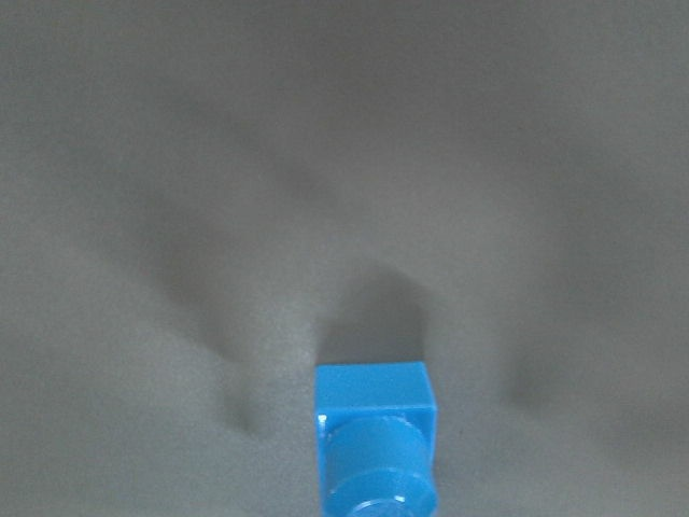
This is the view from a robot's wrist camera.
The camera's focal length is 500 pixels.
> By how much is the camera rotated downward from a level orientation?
64 degrees.
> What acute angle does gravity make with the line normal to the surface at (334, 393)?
86 degrees.
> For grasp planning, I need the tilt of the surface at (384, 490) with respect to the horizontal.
52 degrees.
